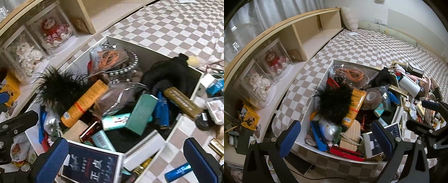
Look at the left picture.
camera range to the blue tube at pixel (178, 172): 21.0 cm
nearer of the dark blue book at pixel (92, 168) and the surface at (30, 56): the dark blue book at pixel (92, 168)
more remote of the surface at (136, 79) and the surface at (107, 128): the surface at (136, 79)
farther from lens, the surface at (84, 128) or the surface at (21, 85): the surface at (21, 85)
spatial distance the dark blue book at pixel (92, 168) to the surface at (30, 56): 50.7 cm
